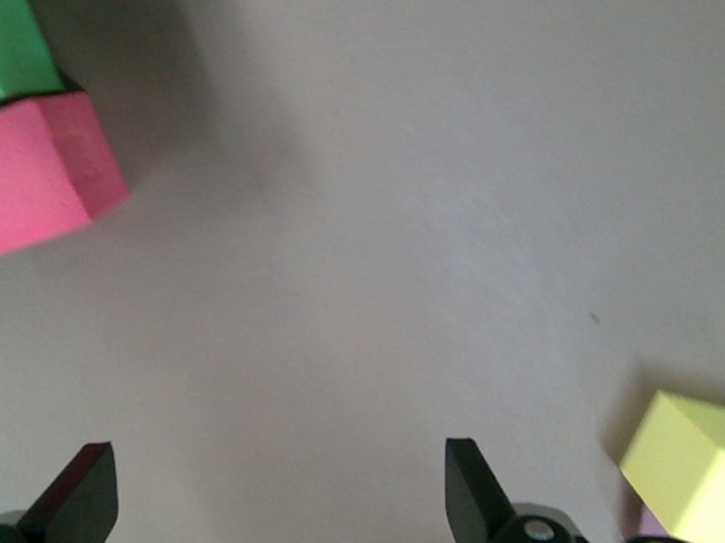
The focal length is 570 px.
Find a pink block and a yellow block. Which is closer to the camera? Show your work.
Pink block: pixel (28, 171), depth ≈ 26.1 cm
Yellow block: pixel (700, 462), depth ≈ 31.6 cm
Depths: 26.1 < 31.6
Answer: pink block
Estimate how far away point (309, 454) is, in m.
0.376
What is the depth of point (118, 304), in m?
0.346
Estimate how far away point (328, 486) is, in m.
0.383
